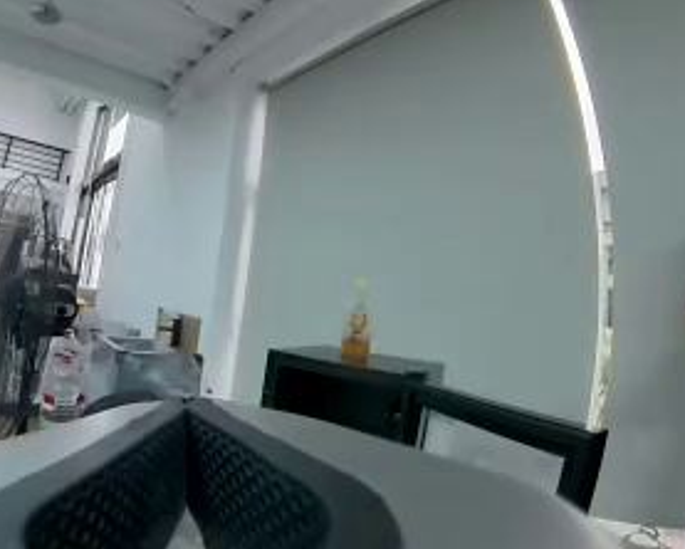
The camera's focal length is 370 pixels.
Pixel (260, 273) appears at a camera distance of 222.8cm.
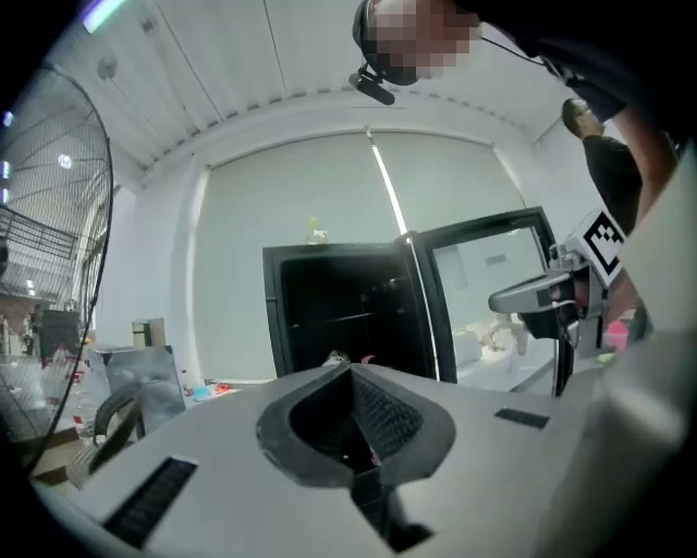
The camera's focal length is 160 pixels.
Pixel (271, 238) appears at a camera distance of 115.2cm.
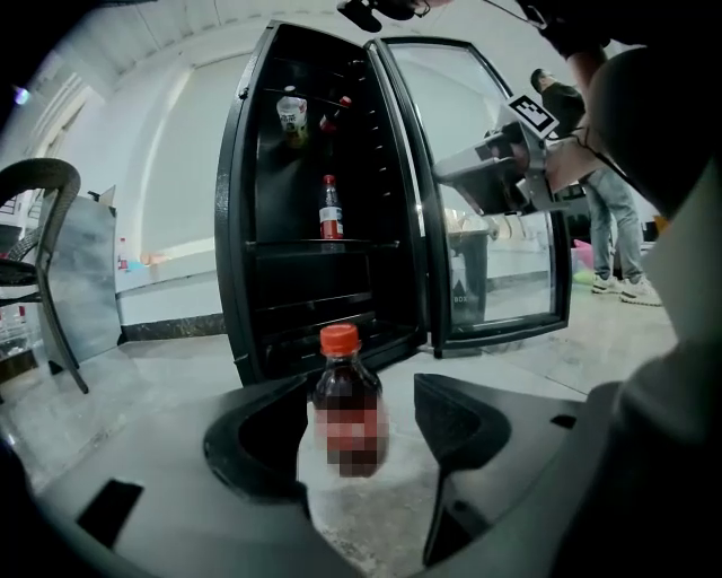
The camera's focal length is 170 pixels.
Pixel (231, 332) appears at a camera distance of 18.3cm.
